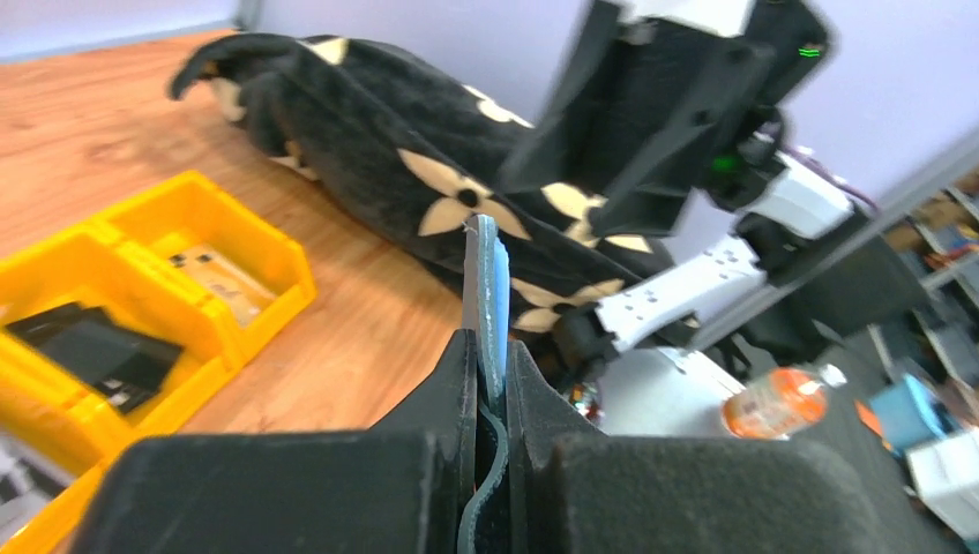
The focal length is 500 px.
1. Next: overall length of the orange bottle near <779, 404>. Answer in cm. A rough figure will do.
About 21 cm.
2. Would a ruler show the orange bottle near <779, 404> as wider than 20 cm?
No.
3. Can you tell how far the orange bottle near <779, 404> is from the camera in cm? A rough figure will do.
About 83 cm.
